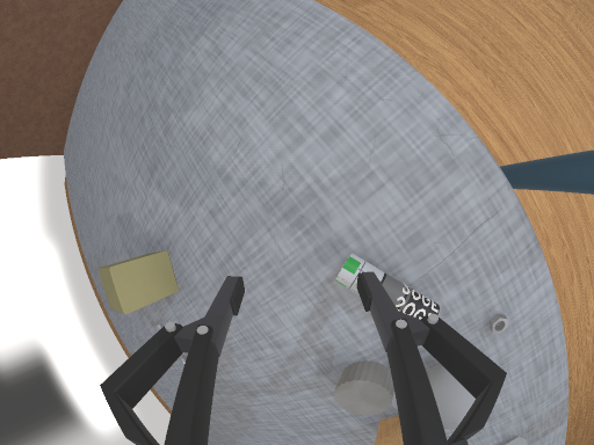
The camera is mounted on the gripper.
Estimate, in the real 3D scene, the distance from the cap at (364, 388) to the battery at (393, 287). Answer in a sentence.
Between the cap at (364, 388) and the battery at (393, 287), the distance is 8.7 centimetres.

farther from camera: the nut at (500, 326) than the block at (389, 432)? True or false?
False

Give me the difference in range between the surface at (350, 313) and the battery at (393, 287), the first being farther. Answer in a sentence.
Measured from the camera, the surface at (350, 313) sits behind the battery at (393, 287) by 3.2 centimetres.

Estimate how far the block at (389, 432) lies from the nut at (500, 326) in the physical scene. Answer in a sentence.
The vector from the nut at (500, 326) to the block at (389, 432) has a length of 13.6 centimetres.

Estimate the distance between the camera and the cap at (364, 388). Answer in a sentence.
The z-distance from the camera to the cap at (364, 388) is 13.8 centimetres.

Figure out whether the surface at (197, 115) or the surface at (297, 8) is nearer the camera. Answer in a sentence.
Out of the surface at (297, 8) and the surface at (197, 115), closest to the camera is the surface at (297, 8).

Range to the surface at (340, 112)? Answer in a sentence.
The distance between the camera and the surface at (340, 112) comes out to 14.2 centimetres.

